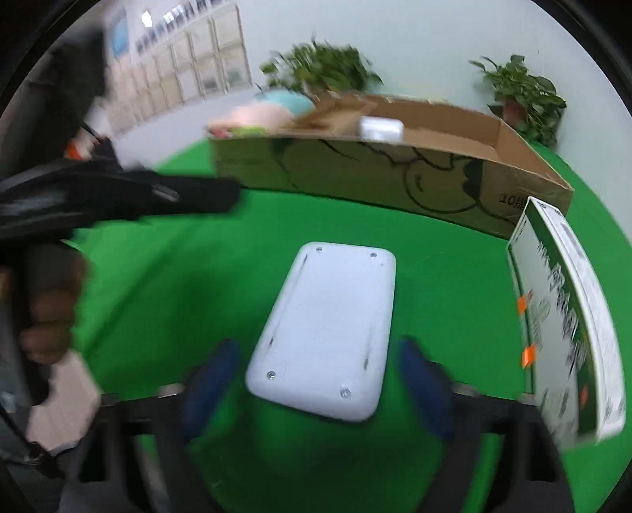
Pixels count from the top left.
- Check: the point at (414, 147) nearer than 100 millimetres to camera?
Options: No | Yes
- No
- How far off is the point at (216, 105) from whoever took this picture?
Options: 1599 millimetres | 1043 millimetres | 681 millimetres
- 1043 millimetres
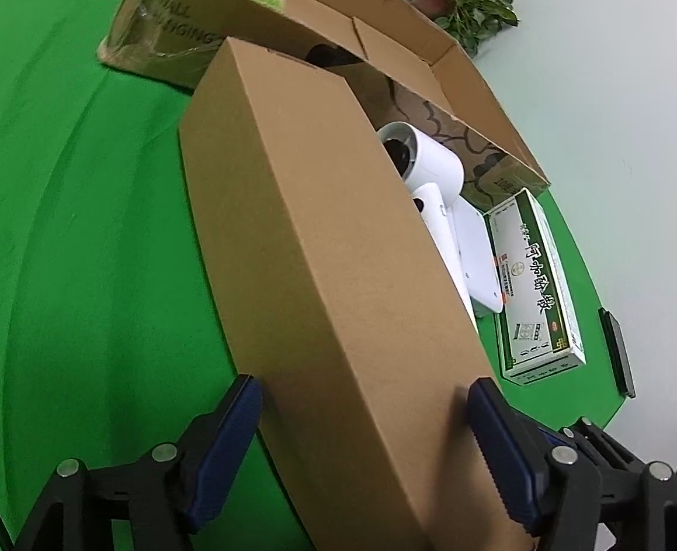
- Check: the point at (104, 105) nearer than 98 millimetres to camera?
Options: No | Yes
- No
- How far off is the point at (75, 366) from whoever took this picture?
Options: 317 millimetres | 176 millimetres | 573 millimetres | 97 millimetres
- 97 millimetres
